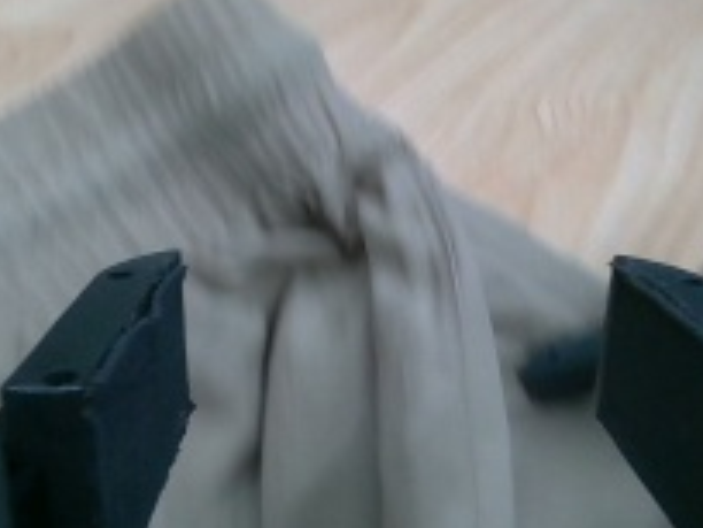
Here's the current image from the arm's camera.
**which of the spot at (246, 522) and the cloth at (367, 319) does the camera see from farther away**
The cloth at (367, 319).

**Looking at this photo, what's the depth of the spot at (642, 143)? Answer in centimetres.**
~30.7 centimetres.

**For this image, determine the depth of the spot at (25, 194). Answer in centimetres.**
~21.4 centimetres.

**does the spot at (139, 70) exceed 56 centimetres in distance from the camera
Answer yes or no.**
No.

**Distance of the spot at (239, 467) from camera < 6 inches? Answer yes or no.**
No.

